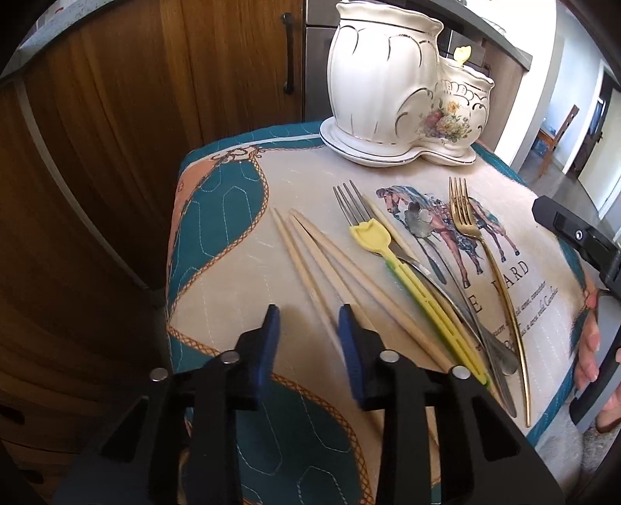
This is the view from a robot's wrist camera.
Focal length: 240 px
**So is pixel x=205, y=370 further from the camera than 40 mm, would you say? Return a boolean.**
true

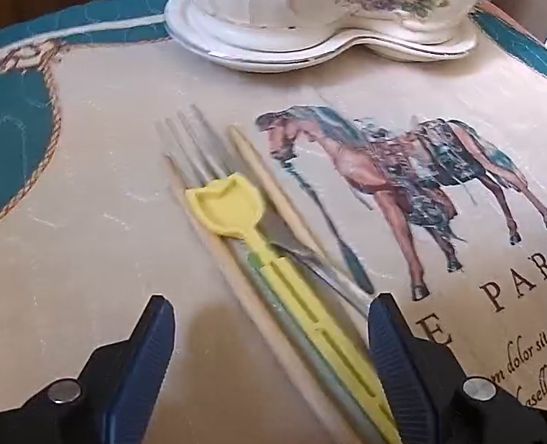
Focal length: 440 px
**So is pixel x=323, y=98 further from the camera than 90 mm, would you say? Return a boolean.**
true

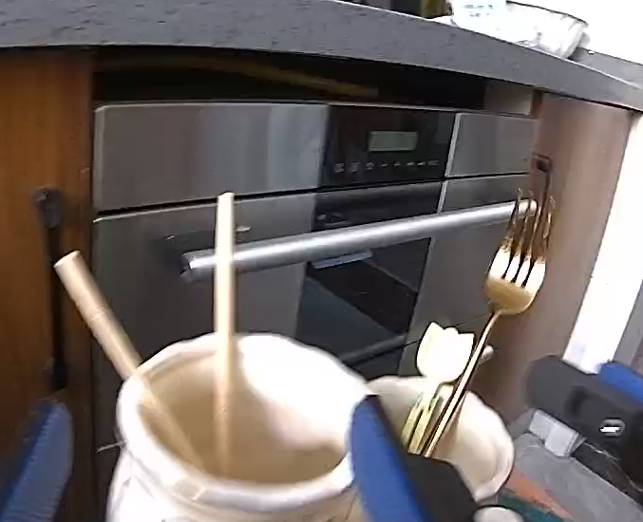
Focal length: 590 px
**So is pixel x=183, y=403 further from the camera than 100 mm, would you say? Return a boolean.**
true

